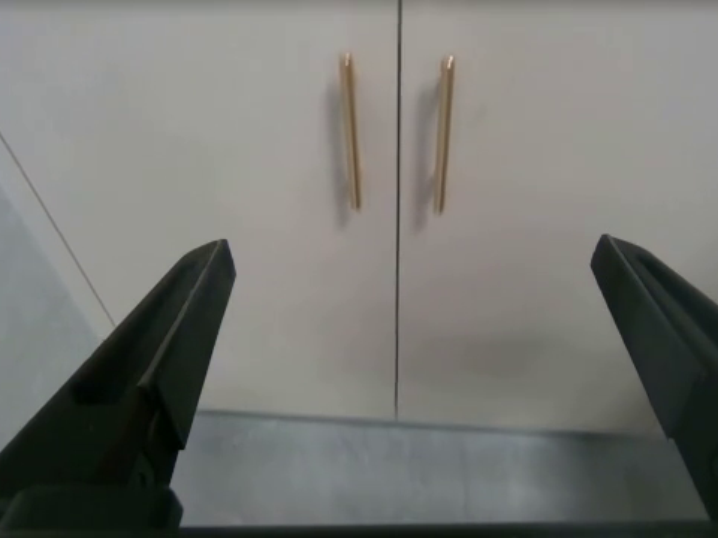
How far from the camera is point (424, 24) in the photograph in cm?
32.9

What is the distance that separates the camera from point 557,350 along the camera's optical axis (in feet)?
1.775

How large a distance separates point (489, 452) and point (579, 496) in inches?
5.77

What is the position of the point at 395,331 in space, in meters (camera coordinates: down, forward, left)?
(0.069, 0.551, -0.041)

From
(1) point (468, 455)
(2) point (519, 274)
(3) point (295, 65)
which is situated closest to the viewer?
(3) point (295, 65)

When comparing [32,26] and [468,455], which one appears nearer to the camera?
[32,26]

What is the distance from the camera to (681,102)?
0.344 m

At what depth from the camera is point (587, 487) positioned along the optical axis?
0.736 meters

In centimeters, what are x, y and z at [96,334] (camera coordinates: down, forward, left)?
(8.7, 67.0, 35.2)

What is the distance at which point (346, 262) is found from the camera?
0.481m

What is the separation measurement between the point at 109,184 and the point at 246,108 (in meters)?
0.163

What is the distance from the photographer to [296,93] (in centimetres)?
37.2

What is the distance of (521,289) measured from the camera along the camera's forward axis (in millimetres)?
477

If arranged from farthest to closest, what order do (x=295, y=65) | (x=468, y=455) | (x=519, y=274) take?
1. (x=468, y=455)
2. (x=519, y=274)
3. (x=295, y=65)

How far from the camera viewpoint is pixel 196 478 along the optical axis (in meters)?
0.789

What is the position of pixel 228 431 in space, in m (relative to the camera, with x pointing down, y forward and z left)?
(0.269, 0.818, 0.217)

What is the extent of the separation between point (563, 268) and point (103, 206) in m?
0.439

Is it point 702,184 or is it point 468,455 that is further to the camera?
point 468,455

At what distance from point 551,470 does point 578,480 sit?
0.138 feet

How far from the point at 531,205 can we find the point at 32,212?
0.501 m

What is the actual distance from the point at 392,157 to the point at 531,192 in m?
0.120

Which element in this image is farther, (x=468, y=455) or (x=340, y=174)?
(x=468, y=455)

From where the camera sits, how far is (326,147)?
39.9 cm
